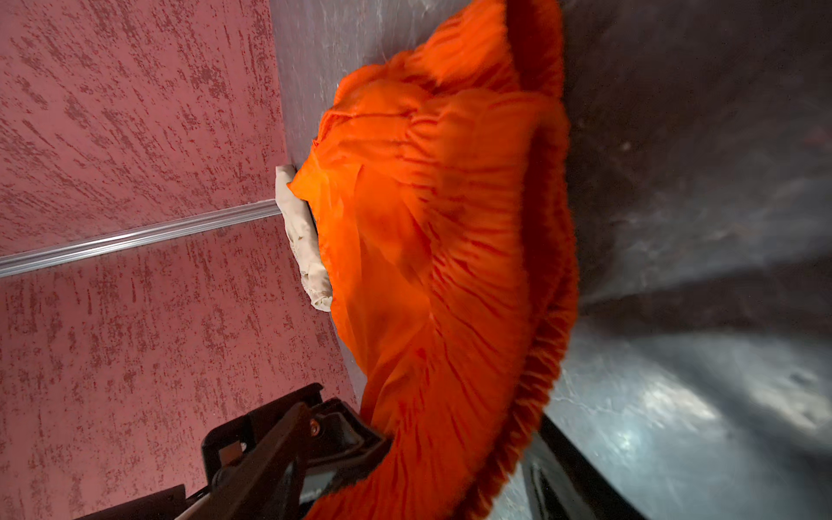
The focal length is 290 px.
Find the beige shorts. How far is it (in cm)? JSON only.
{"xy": [306, 251], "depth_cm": 64.0}
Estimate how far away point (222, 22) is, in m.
0.453
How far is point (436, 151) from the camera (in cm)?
9.7
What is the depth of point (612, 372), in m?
0.096
